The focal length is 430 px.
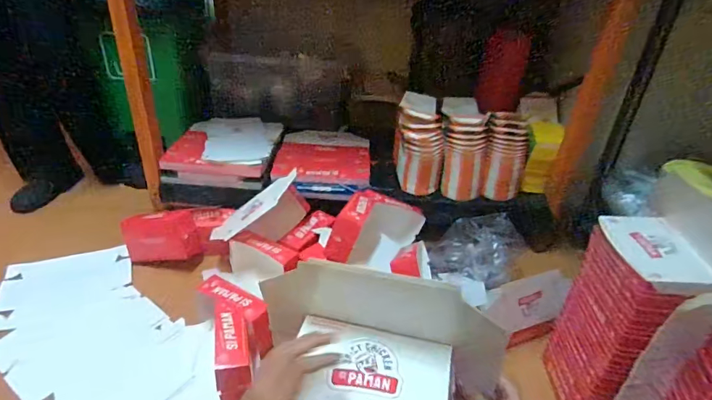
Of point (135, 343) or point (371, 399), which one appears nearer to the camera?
point (371, 399)

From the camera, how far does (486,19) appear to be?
1289mm

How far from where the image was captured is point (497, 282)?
103.9 cm

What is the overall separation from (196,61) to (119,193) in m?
0.578

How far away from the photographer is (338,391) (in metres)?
0.430

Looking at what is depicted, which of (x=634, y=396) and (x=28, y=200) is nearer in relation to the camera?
(x=634, y=396)

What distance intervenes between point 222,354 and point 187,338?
9.38 inches

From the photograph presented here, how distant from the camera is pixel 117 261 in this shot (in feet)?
3.785

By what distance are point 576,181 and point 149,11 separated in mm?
1312

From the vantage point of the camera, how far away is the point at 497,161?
1.213 meters

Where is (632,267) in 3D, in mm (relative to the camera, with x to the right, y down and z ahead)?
(418, 102, 648)

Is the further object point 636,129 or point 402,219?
point 402,219

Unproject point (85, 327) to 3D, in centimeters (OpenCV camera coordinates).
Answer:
(-61.4, 29.0, 97.2)

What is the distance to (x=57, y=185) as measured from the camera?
1478 mm

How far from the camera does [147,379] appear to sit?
87.5 cm

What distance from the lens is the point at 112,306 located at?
3.378 feet

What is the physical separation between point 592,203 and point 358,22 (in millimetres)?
919

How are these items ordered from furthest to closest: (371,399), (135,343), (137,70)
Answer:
(137,70) → (135,343) → (371,399)

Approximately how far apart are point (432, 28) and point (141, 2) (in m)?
0.886

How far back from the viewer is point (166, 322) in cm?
99.9

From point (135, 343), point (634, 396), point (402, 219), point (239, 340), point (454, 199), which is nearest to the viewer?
point (634, 396)

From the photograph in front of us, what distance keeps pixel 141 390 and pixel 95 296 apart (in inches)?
13.03

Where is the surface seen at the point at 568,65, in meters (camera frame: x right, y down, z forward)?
(0.559, -0.354, 1.129)
